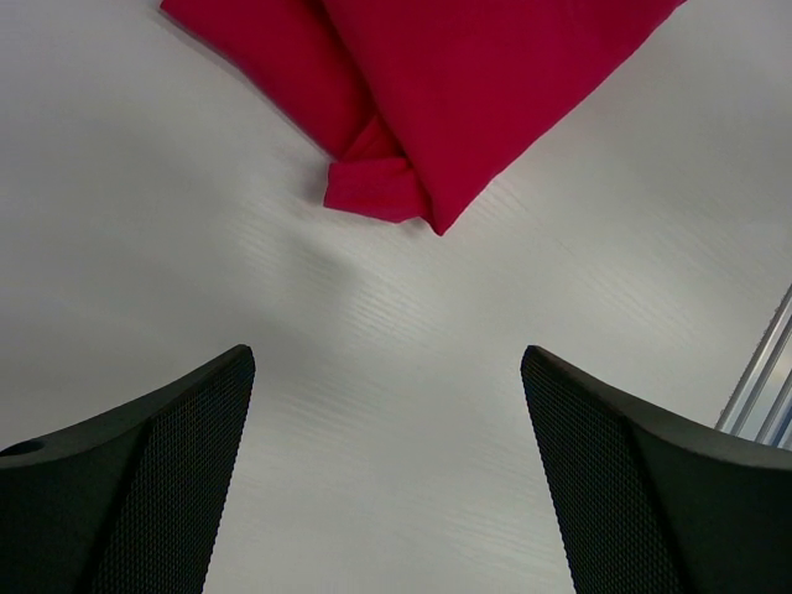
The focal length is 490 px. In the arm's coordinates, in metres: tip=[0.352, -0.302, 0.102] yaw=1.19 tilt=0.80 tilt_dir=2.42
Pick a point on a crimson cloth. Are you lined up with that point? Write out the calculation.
Crimson cloth: at (425, 93)
Spot straight below the gripper: (328, 316)
Offset right in the image ≈ 0.032 m
Offset up in the image ≈ 0.094 m
Image right, in the arm's axes = (cos(yaw), sin(yaw)) = (cos(1.19), sin(1.19)) = (0.372, 0.928)
Image up, in the arm's axes = (-sin(yaw), cos(yaw)) = (-0.928, 0.372)
Move = offset right · image right + offset up · image up = 0.032 · (0.372, 0.928) + 0.094 · (-0.928, 0.372) = (-0.075, 0.065) m
New position = tip + move = (0.352, -0.302) + (-0.075, 0.065) = (0.277, -0.237) m
Distance to move = √((-0.075)² + 0.065²) = 0.099 m
Lined up (within 0.02 m)? 0.099 ≥ 0.02, so no
